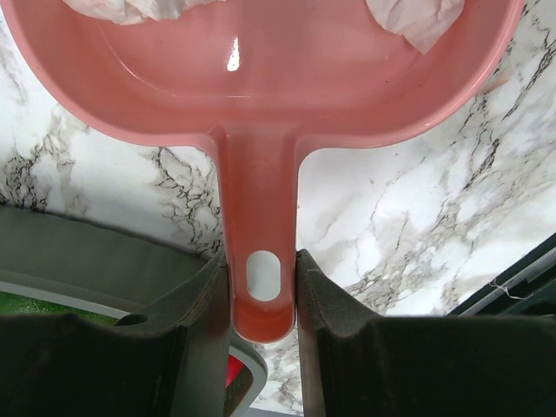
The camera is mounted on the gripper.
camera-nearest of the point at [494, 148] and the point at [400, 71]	the point at [400, 71]
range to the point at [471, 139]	15.5 cm
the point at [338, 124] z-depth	11.4 cm
